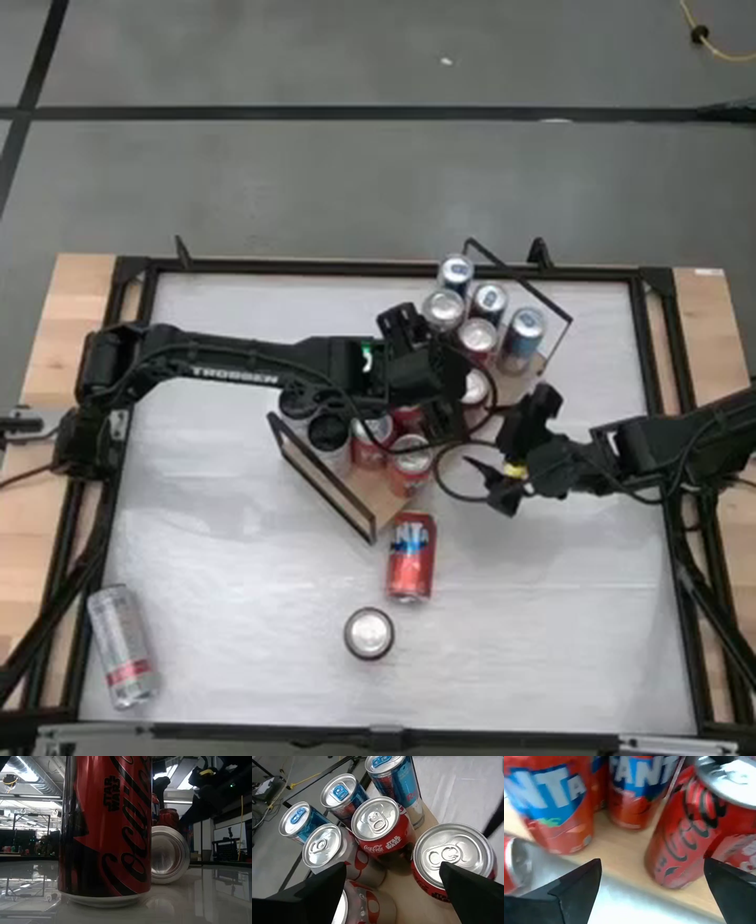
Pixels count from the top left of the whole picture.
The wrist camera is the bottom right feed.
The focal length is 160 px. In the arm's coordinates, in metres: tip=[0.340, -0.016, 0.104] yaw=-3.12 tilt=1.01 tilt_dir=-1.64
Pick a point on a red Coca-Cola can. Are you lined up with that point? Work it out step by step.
Red Coca-Cola can: at (680, 847)
Going straight down, the gripper lands at: (632, 910)
Offset right in the image ≈ 0.022 m
Offset up in the image ≈ 0.020 m
Image right, in the arm's axes = (cos(yaw), sin(yaw)) = (cos(-3.12), sin(-3.12)) = (-1.000, -0.022)
Image up, in the arm's axes = (-sin(yaw), cos(yaw)) = (0.022, -1.000)
Move = offset right × image right + offset up × image up = 0.022 × (-1.000, -0.022) + 0.020 × (0.022, -1.000) = (-0.022, -0.020) m
Target = tip + move = (0.340, -0.016) + (-0.022, -0.020) = (0.318, -0.036) m
Distance to move = √((-0.022)² + (-0.020)²) = 0.030 m
Lined up (within 0.02 m)? 0.030 ≥ 0.02, so no
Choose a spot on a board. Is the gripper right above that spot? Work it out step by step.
Board: at (624, 864)
Going straight down, the gripper lands at: (632, 910)
Offset right in the image ≈ -0.016 m
Offset up in the image ≈ 0.041 m
Image right, in the arm's axes = (cos(yaw), sin(yaw)) = (cos(-3.12), sin(-3.12)) = (-1.000, -0.022)
Image up, in the arm's axes = (-sin(yaw), cos(yaw)) = (0.022, -1.000)
Move = offset right × image right + offset up × image up = -0.016 × (-1.000, -0.022) + 0.041 × (0.022, -1.000) = (0.017, -0.041) m
Target = tip + move = (0.340, -0.016) + (0.017, -0.041) = (0.357, -0.057) m
Distance to move = √(0.017² + (-0.041)²) = 0.044 m
Lined up (within 0.02 m)? 0.044 ≥ 0.02, so no
